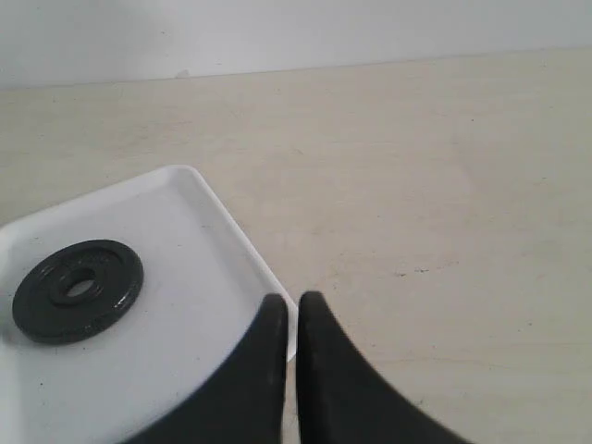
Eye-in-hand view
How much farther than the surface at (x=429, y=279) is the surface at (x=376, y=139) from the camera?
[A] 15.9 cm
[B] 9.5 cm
A
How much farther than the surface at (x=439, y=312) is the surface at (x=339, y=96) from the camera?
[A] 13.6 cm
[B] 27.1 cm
B
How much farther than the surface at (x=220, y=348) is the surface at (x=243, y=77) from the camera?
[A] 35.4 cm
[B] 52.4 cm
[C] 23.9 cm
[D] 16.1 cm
A
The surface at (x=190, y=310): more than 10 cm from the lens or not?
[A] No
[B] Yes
B
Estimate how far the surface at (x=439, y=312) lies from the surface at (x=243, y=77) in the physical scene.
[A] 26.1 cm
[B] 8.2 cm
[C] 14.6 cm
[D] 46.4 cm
D
